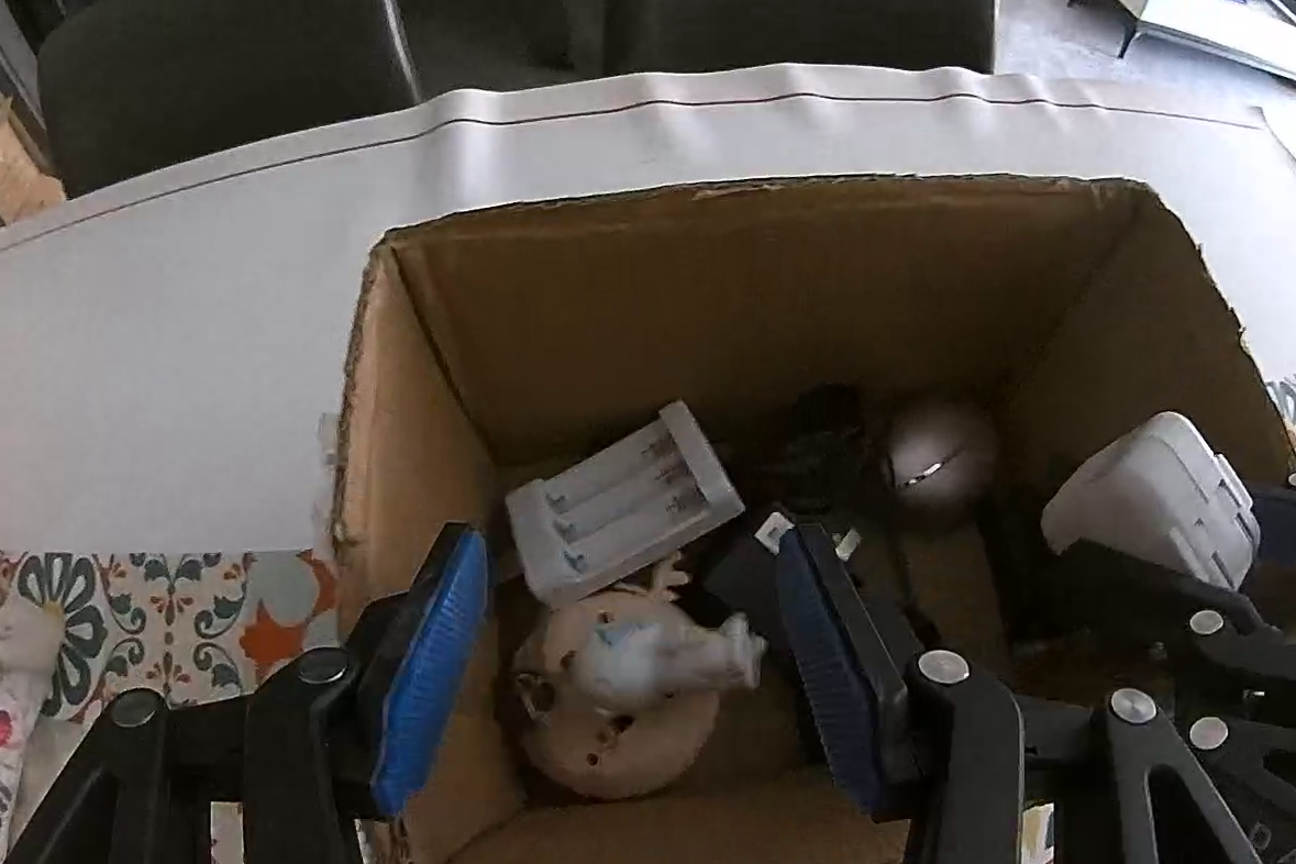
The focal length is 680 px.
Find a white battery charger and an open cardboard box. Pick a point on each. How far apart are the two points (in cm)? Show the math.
White battery charger: at (621, 499), depth ~ 22.9 cm
Open cardboard box: at (419, 413), depth ~ 17.2 cm
Gap in the image plane ~ 6.2 cm
Depth gap = 22.9 - 17.2 = 5.7 cm
Distance = sqrt(gap in the image plane**2 + depth gap**2) = sqrt(6.2**2 + 5.7**2) = 8.4 cm
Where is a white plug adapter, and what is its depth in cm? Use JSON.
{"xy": [1155, 499], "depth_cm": 10.5}
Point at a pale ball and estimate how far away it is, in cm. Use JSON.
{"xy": [937, 462], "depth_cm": 24.2}
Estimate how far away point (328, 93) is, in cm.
44.0
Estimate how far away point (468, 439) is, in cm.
23.0
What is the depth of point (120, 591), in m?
0.256
